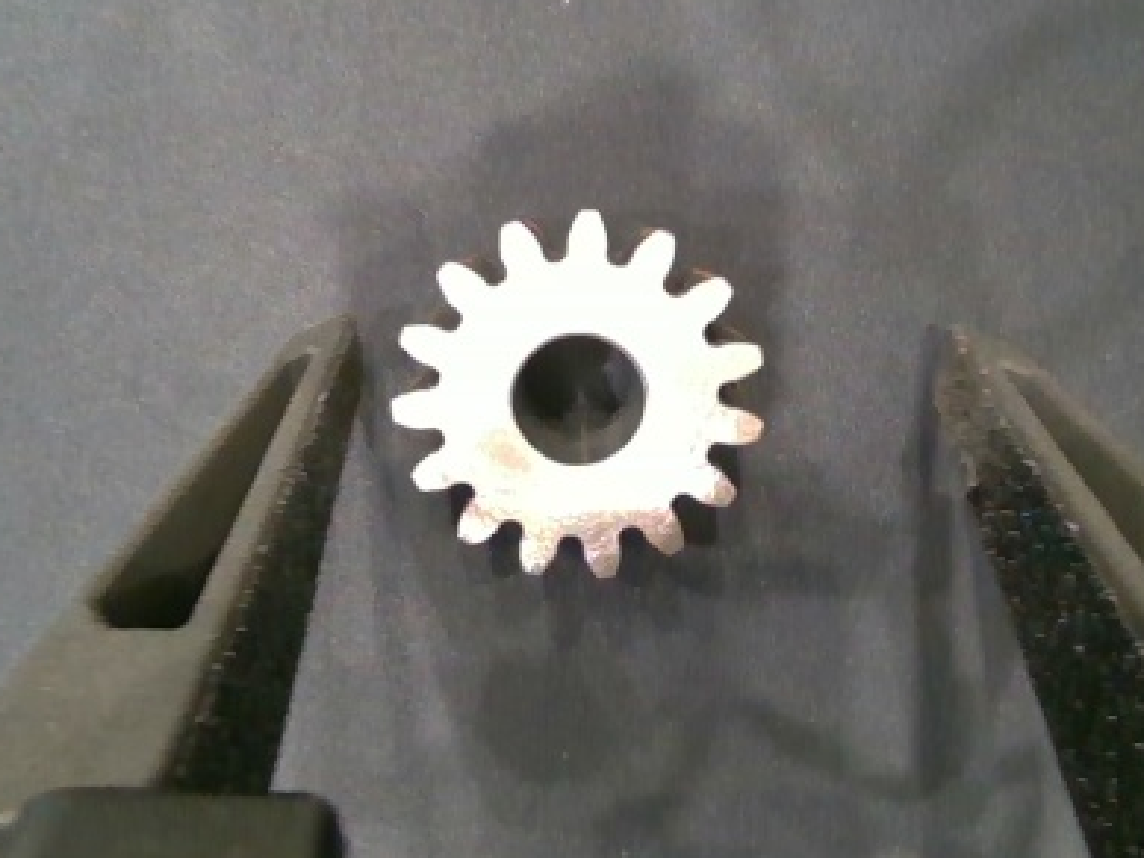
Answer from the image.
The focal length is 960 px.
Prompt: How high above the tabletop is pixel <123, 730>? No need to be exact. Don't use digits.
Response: Seven centimetres

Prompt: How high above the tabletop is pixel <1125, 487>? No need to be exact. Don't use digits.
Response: Four centimetres

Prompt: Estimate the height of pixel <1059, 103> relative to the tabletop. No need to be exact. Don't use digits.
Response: Zero centimetres

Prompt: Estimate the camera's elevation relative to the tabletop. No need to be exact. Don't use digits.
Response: Thirteen centimetres

